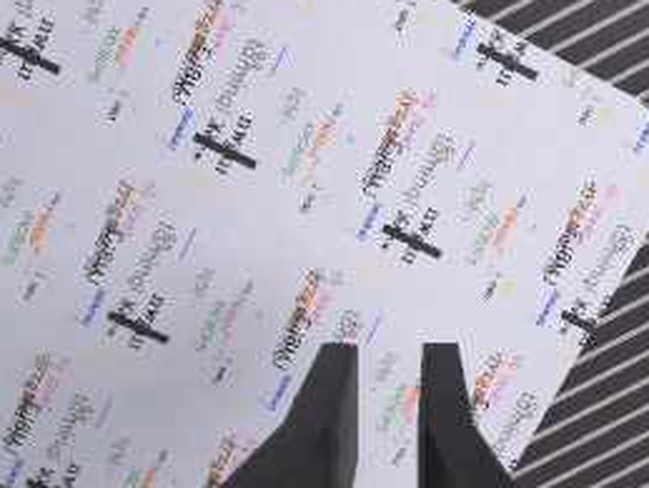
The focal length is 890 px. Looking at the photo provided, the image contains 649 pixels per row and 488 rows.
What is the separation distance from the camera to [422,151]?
0.923 feet

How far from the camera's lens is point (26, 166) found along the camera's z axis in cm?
29.7

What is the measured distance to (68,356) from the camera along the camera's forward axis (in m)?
0.316

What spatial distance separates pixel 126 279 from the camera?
30.6 centimetres

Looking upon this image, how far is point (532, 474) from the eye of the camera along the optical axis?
313mm

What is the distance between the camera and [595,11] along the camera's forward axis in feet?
0.857

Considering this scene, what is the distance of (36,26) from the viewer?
283 mm
